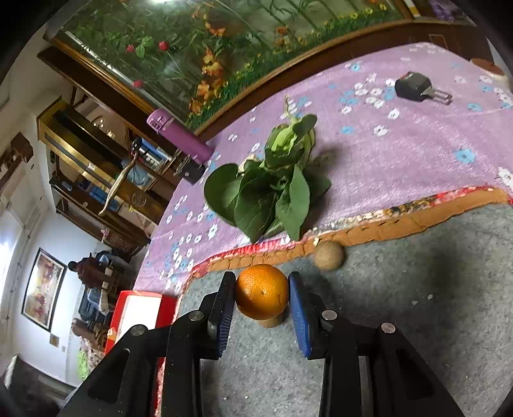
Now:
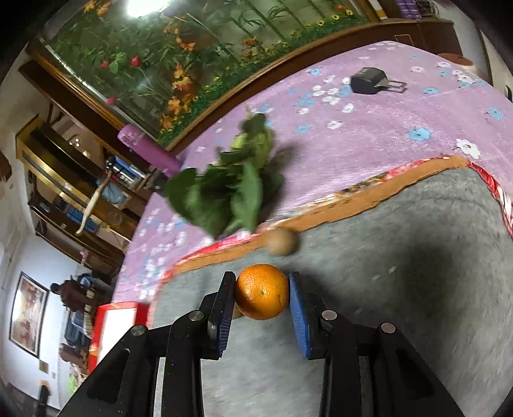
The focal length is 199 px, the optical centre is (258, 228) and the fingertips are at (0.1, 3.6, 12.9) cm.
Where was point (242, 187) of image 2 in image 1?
[288, 190]
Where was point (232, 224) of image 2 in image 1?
[274, 226]
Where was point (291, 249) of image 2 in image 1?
[338, 263]
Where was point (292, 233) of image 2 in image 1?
[340, 247]
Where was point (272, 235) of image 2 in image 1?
[319, 246]
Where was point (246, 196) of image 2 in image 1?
[291, 200]
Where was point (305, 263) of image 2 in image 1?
[349, 279]
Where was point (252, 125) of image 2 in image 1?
[303, 127]
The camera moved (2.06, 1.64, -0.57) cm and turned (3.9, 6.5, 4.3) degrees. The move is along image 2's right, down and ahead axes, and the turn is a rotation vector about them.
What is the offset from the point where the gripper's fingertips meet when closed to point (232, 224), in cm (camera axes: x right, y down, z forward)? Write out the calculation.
In image 1: (274, 226)
Lens distortion: small
Corrected for the turn = (274, 226) rotated by (-3.9, -6.5, -4.3) degrees = (252, 239)
Parallax in x = 252 - 232 = 20 px
Pixels from centre = 252 - 258 = -6 px
Depth = (focal length * move right - pixels from centre * move ahead) / parallax = (199 * 2.06 - (-6) * (-0.57)) / 20 = (409.94 - 3.42) / 20 = 406.52 / 20 = 20.3 cm
Right of the camera = (x - centre x) * depth / focal length = (232 - 258) * 20.3 / 199 = -2.7 cm
Down from the camera = (y - centre y) * depth / focal length = (224 - 228) * 20.3 / 199 = -0.4 cm
Offset = (right, down, depth) - fingertips = (-2.7, -0.4, 20.3) - (0.1, 3.6, 12.9) = (-2.8, -4.0, 7.4) cm
Between the fingers? no
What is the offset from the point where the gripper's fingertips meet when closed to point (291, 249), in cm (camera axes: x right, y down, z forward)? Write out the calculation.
In image 1: (338, 263)
Lens distortion: too large to triangulate
Depth by eye ≈ 14.6 cm
Right of the camera = (x - centre x) * depth / focal length = (291 - 258) * 14.6 / 199 = 2.4 cm
Down from the camera = (y - centre y) * depth / focal length = (249 - 228) * 14.6 / 199 = 1.5 cm
Offset = (right, down, depth) - fingertips = (2.4, 1.5, 14.6) - (0.1, 3.6, 12.9) = (2.3, -2.1, 1.7) cm
Between the fingers? no
